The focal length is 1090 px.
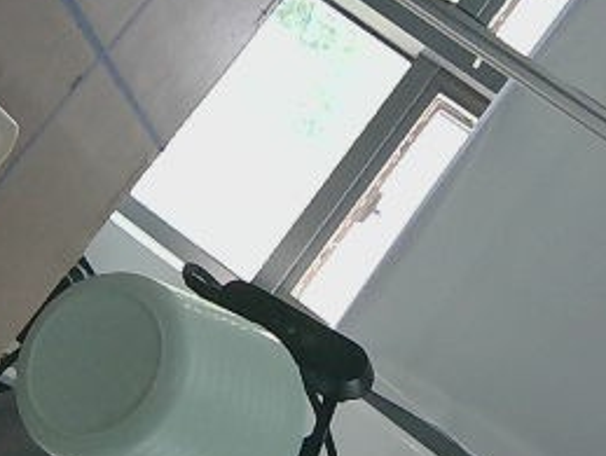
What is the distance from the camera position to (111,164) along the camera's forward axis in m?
1.343

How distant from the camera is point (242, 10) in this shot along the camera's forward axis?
1376 mm

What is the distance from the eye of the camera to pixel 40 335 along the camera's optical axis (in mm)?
445

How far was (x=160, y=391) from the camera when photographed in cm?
42.5

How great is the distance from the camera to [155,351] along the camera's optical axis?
42.9cm

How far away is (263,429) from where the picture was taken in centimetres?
47.3

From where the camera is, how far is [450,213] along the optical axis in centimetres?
264.2

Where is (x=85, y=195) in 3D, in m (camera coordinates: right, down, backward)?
(-0.266, -0.040, -1.330)

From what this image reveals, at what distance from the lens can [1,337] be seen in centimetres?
140.9

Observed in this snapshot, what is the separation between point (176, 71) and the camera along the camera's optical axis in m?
1.319
